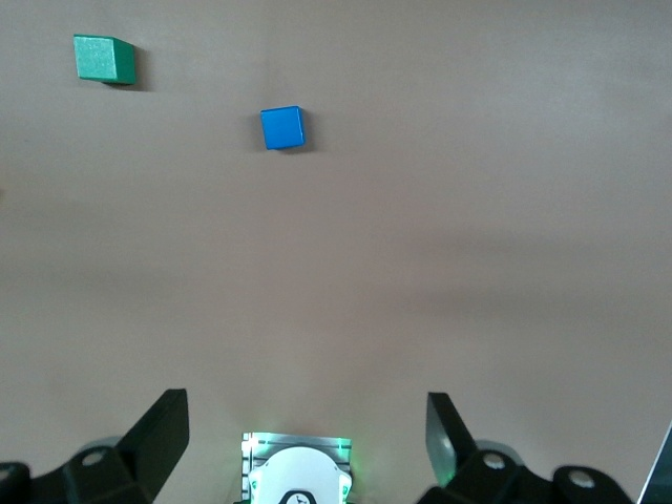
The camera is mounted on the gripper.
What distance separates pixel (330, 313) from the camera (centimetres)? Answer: 65.7
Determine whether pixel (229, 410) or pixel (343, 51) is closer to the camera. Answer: pixel (343, 51)
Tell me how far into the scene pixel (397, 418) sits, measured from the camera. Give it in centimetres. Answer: 72.0
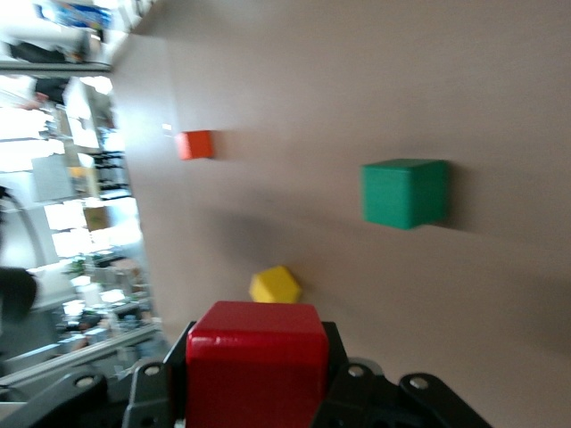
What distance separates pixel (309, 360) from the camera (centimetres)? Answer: 12.3
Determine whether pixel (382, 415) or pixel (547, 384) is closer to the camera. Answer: pixel (382, 415)
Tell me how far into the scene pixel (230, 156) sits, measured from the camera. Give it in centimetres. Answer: 61.7
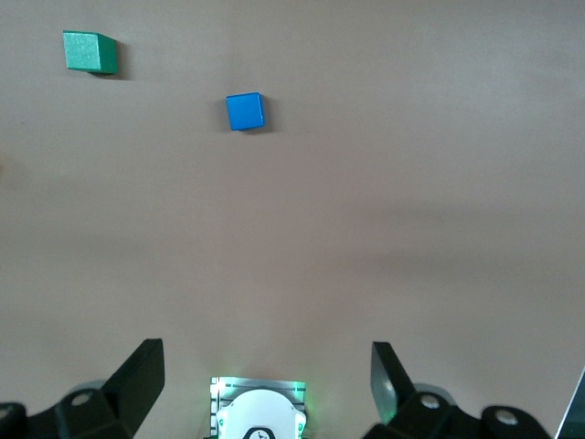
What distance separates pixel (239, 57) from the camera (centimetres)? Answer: 54.6
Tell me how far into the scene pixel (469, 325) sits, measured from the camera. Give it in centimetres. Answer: 69.5
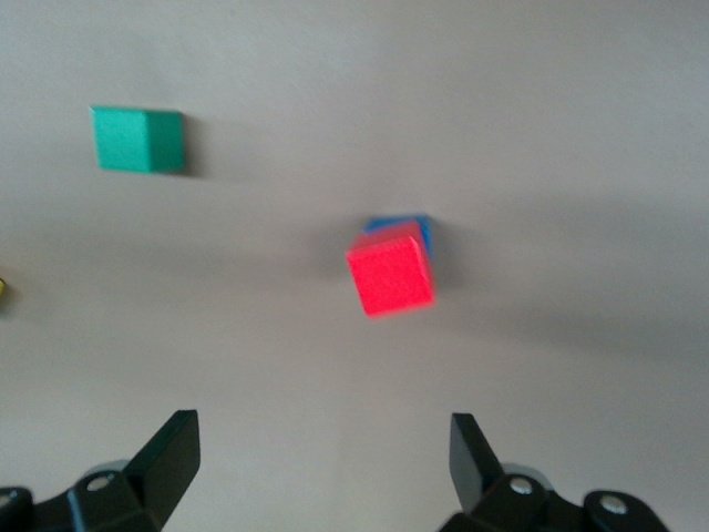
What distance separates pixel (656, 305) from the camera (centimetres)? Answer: 36.2
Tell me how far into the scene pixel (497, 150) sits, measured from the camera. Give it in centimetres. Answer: 34.4
